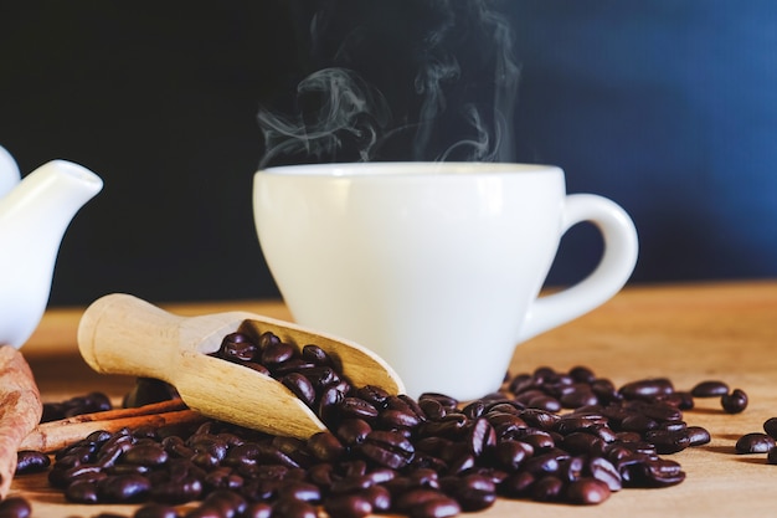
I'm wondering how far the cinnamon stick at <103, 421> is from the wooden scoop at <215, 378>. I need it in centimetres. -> 3.3 centimetres
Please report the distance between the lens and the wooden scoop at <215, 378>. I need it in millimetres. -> 374 millimetres
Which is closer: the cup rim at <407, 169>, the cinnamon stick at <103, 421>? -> The cinnamon stick
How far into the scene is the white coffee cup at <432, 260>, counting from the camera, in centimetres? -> 40.5 centimetres
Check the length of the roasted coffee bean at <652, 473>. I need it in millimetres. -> 14 millimetres
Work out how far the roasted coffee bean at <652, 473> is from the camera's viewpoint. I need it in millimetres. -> 345 millimetres
